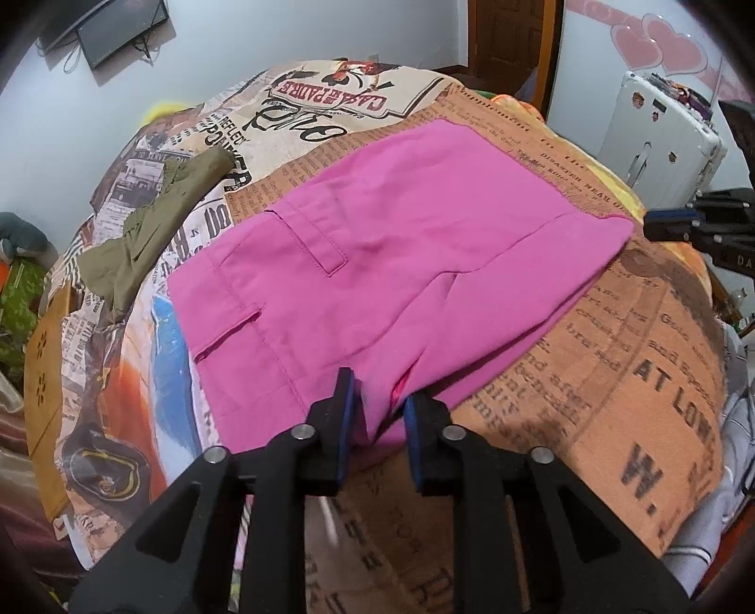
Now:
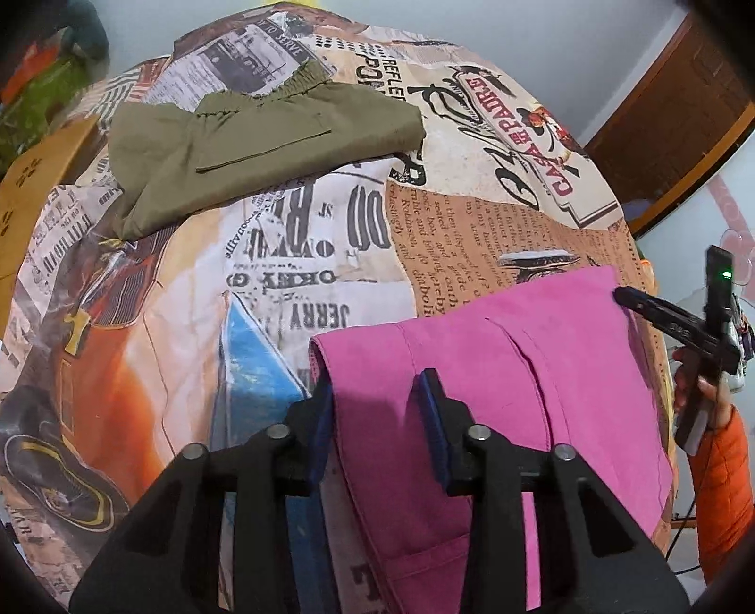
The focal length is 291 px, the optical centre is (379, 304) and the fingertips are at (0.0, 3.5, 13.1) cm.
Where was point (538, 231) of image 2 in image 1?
[347, 146]
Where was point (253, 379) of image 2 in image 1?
[166, 319]
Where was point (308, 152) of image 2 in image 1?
[175, 212]
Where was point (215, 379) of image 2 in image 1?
[153, 332]
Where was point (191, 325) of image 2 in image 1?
[142, 318]
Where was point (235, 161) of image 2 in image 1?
[146, 243]
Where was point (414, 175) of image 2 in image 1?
[243, 180]
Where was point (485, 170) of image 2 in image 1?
[292, 141]
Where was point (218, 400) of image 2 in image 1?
[154, 338]
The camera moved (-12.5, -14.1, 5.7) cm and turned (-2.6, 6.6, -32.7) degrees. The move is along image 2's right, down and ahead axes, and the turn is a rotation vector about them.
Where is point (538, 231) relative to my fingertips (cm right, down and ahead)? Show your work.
Match in image 1: (347, 146)
Lens distortion: too large to triangulate
Depth by eye ≈ 26.7 cm
Right of the camera ≈ 16.9 cm
Down from the camera ≈ -7.7 cm
From the fingertips = (right, down, depth) − fingertips = (16.9, -7.7, 26.7) − (0.0, 3.5, 13.1) = (16.9, -11.2, 13.6) cm
Between the fingers? no
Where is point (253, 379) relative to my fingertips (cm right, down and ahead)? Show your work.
Match in image 1: (166, 319)
Lens distortion: too large to triangulate
Depth by eye ≈ 12.4 cm
Right of the camera ≈ -5.9 cm
Down from the camera ≈ 3.5 cm
From the fingertips = (right, down, depth) − fingertips = (-5.9, 3.5, 12.4) − (0.0, 3.5, 13.1) = (-5.9, 0.0, -0.7) cm
Between the fingers? no
